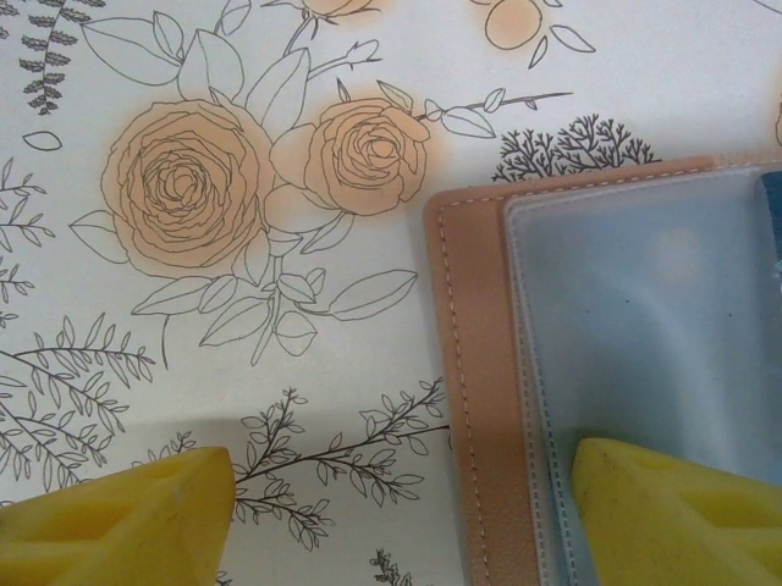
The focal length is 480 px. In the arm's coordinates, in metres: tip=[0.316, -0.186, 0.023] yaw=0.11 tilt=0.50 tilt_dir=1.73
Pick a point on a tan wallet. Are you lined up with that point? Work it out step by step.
Tan wallet: at (484, 354)
Where the gripper would land: (405, 454)
Offset right in the picture ≈ 0.016 m
Offset up in the picture ≈ 0.021 m
Picture right, in the arm's axes = (cos(yaw), sin(yaw)) = (cos(0.11), sin(0.11)) = (0.994, 0.110)
Picture up, in the arm's axes = (-sin(yaw), cos(yaw)) = (-0.110, 0.994)
Move = offset right × picture right + offset up × picture up = 0.016 × (0.994, 0.110) + 0.021 × (-0.110, 0.994) = (0.014, 0.023) m
New position = tip + move = (0.316, -0.186) + (0.014, 0.023) = (0.330, -0.163) m
Distance to move = √(0.014² + 0.023²) = 0.027 m
Lined up (within 0.02 m)? 0.027 ≥ 0.02, so no
